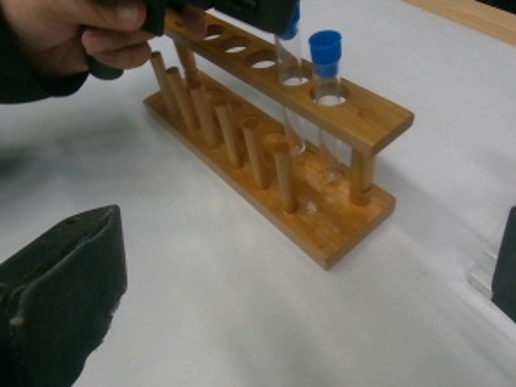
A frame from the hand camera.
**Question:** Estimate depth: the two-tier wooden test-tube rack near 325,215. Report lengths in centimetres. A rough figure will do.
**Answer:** roughly 25 centimetres

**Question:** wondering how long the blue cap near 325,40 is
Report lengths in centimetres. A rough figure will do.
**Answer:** roughly 2 centimetres

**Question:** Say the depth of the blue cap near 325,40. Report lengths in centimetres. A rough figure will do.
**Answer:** roughly 19 centimetres

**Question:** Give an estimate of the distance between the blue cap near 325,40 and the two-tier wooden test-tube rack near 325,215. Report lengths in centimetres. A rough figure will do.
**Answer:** roughly 11 centimetres

